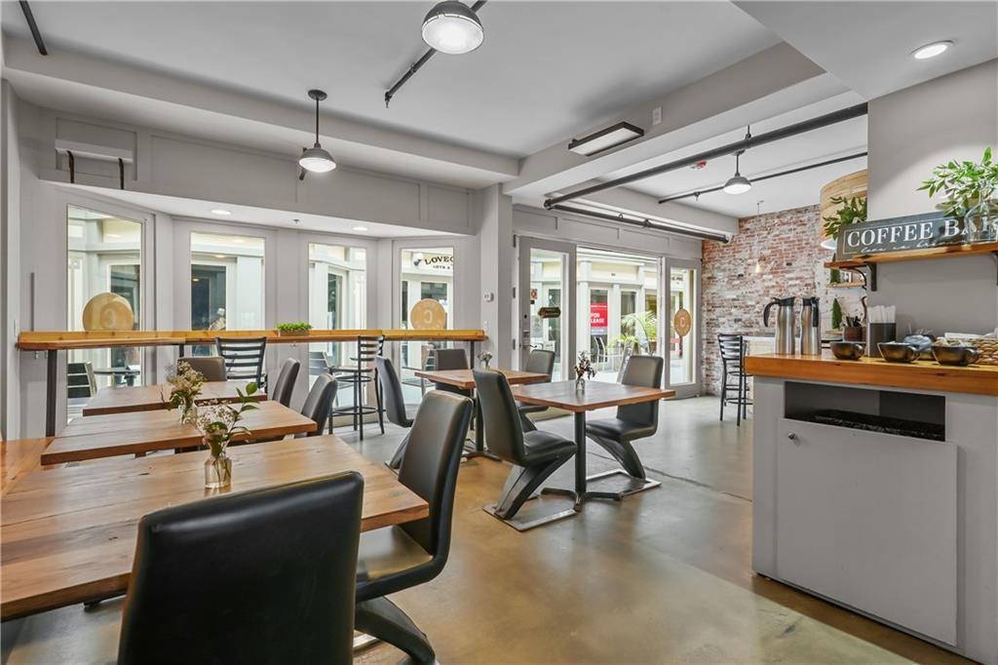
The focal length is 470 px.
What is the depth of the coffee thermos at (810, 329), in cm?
244.1
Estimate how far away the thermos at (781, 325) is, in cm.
245.0
